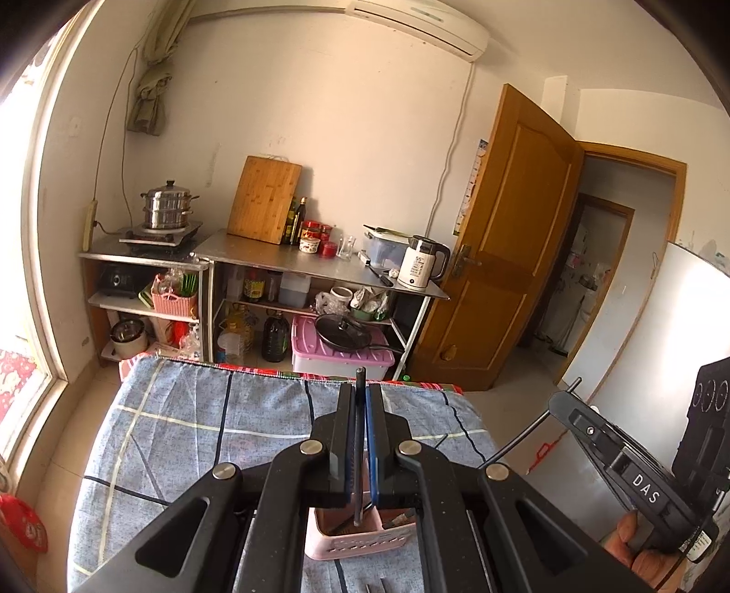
what depth is pixel (350, 193) at
[metres] Tell me briefly. -> Close to 1.51 m.
How far is the blue checked cloth seen at (183, 438) from me, looking through this camera? [metres] Tell me briefly. -> I'd say 0.34 m.
depth from camera for the pink utensil holder seen at (361, 543)
[metres] Tell me briefly. -> Depth: 0.24 m.
